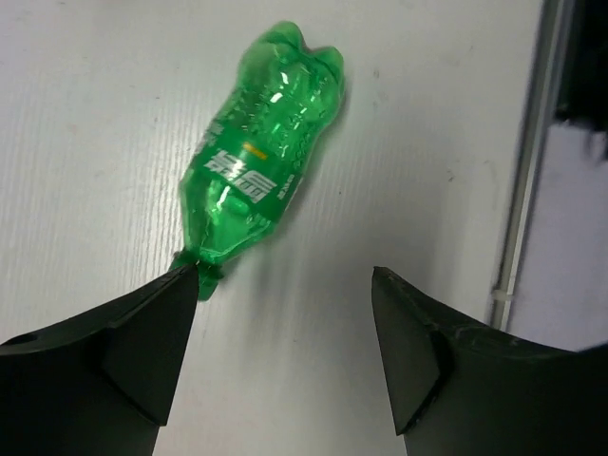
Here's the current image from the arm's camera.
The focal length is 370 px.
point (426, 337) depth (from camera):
8.6 cm.
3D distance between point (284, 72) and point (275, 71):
0.5 cm.
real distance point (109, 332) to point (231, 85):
20.6 cm.
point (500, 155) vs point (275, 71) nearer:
Point (275, 71).
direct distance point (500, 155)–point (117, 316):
27.1 cm.
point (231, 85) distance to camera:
24.9 cm.
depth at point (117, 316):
9.1 cm.
